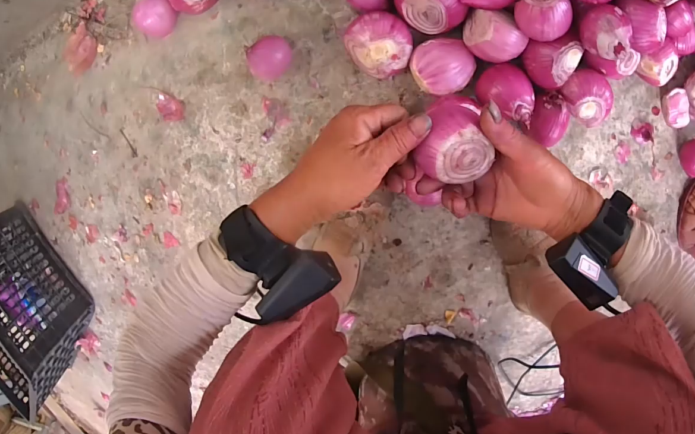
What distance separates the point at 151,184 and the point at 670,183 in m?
0.86

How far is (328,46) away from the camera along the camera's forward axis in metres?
0.43

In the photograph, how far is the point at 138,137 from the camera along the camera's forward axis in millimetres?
511

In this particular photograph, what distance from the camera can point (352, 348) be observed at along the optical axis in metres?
0.62

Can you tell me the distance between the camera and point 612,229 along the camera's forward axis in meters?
0.24

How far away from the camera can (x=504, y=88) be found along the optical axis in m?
0.37

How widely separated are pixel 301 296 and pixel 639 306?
28.5cm

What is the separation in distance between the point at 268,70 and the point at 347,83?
104 mm

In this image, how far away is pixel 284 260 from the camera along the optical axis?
0.897 feet

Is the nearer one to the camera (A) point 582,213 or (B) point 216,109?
(A) point 582,213

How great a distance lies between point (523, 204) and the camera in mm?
286

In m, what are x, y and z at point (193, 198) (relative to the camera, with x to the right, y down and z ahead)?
(-0.246, -0.024, 0.542)

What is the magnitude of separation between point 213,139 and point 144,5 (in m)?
0.22

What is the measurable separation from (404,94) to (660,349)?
40.0 centimetres

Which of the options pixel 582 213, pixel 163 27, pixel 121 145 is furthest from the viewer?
pixel 121 145

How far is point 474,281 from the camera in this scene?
0.53 metres

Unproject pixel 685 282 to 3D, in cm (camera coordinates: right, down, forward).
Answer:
(27.6, 6.7, 20.7)

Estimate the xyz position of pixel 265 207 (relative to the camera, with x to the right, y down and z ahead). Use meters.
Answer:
(-0.060, -0.006, 0.261)

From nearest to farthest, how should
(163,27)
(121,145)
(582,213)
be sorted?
(582,213) < (163,27) < (121,145)

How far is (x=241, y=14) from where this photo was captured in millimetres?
426

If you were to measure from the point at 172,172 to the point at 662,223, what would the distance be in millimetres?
819

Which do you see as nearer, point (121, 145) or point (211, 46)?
point (211, 46)
